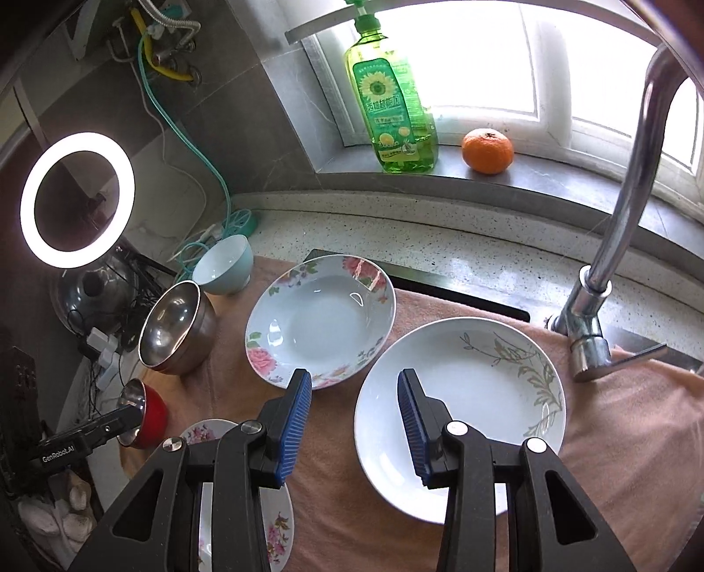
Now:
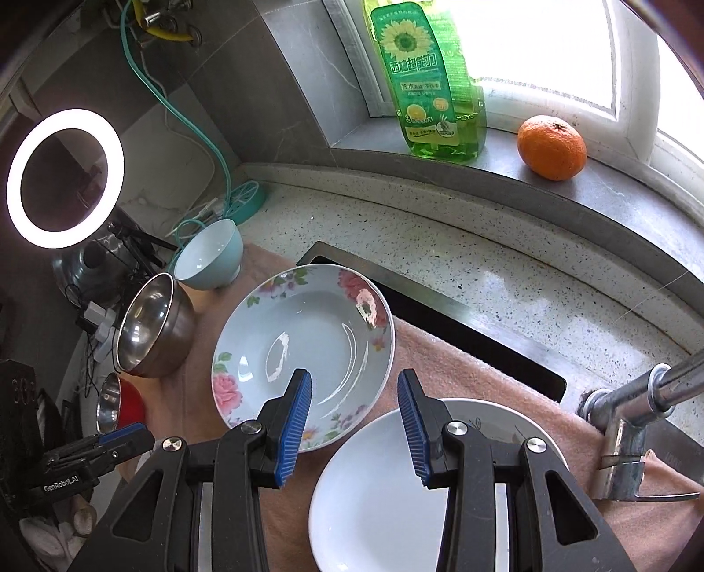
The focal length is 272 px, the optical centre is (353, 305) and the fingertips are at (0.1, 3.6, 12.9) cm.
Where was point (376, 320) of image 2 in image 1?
[378, 284]
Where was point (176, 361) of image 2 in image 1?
[200, 357]
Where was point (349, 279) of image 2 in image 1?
[352, 262]
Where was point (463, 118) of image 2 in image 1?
[421, 139]
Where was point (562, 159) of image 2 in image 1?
[494, 157]
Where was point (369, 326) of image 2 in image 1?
[372, 291]
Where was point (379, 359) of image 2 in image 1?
[385, 307]
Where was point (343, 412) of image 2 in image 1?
[366, 348]
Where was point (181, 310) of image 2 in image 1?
[206, 310]
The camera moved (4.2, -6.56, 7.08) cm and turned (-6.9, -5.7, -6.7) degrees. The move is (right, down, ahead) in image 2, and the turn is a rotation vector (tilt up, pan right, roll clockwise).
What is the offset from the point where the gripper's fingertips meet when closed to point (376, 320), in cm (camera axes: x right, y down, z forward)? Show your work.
In image 1: (378, 284)
Lens distortion: small
Without the rotation = (378, 284) rotated by (6.9, 5.7, 6.7) degrees = (411, 255)
Parallax in y = 255 − 320 = -65 px
Pixels from centre = 255 − 305 = -50 px
Depth = (focal length × move down − pixels from centre × move ahead) / parallax = (272 × (-6.56) − (-50) × 7.08) / (-65) = (-1784.32 − (-354)) / (-65) = -1430.32 / (-65) = 22.0 cm
Right of the camera = (x − centre x) × depth / focal length = (376 − 353) × 22.0 / 272 = 1.9 cm
Down from the camera = (y − centre y) × depth / focal length = (320 − 305) × 22.0 / 272 = 1.2 cm
From the fingertips = (right, down, depth) − fingertips = (1.9, 1.2, 22.0) − (0.1, 3.6, 12.9) = (1.8, -2.4, 9.1) cm
Between the fingers? no
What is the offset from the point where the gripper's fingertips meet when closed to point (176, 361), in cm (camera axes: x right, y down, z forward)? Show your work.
In image 1: (200, 357)
Lens distortion: too large to triangulate
Depth by eye ≈ 28.0 cm
Right of the camera ≈ -22.0 cm
Down from the camera ≈ 6.9 cm
From the fingertips = (right, down, depth) − fingertips = (-22.0, 6.9, 28.0) − (0.1, 3.6, 12.9) = (-22.1, 3.3, 15.1) cm
Between the fingers? no
